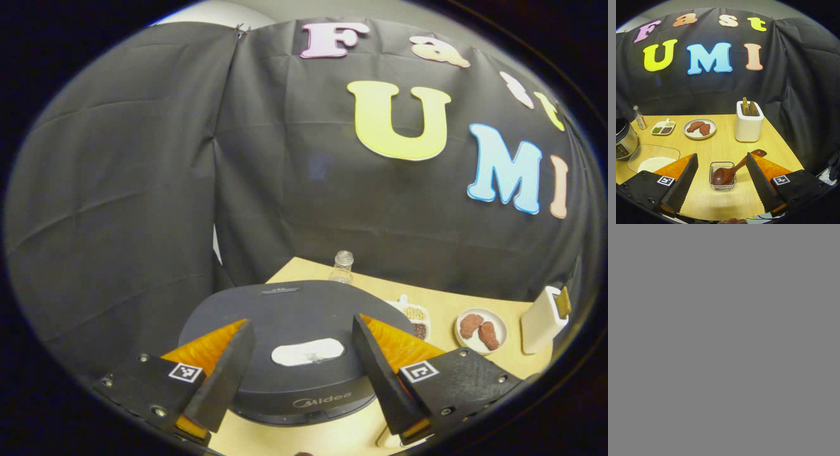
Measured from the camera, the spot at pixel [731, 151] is 421 millimeters away.
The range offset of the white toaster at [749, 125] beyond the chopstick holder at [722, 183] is 229 millimeters.
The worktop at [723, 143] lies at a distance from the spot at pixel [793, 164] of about 363 millimeters.
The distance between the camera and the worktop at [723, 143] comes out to 475 millimeters.
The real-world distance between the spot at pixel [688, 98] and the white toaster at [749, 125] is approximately 567 millimeters.
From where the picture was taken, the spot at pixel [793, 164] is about 312 millimeters away.
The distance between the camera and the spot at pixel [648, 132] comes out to 509 millimeters.
